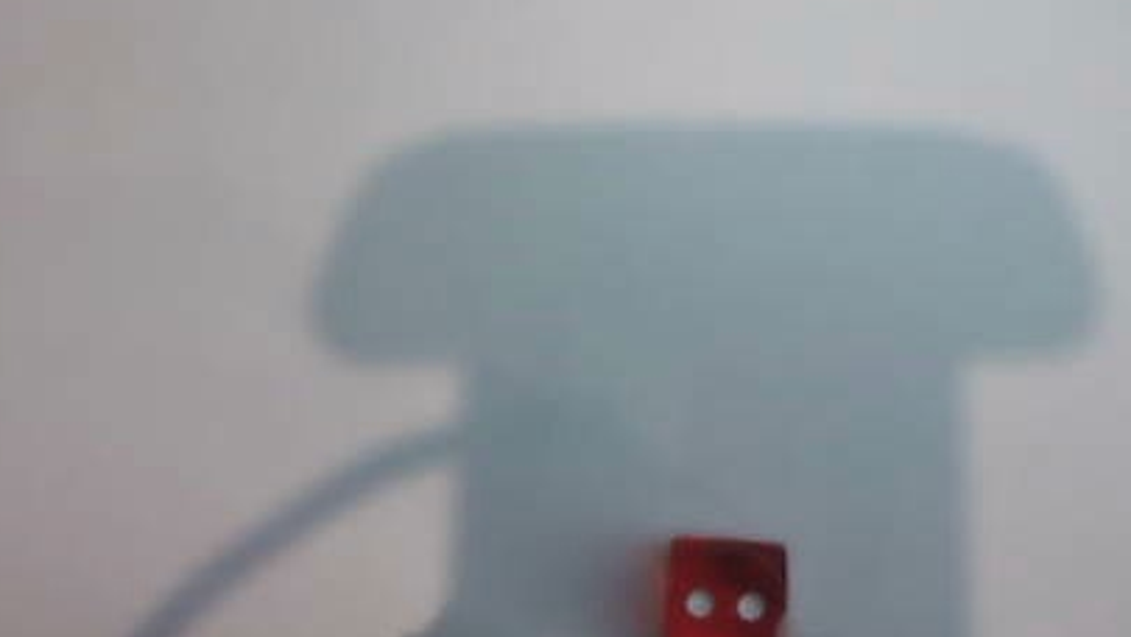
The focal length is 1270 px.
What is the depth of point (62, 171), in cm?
14.6
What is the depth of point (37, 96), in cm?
14.8
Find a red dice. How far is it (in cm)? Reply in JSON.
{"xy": [724, 585], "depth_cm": 12.8}
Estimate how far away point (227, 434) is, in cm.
13.9
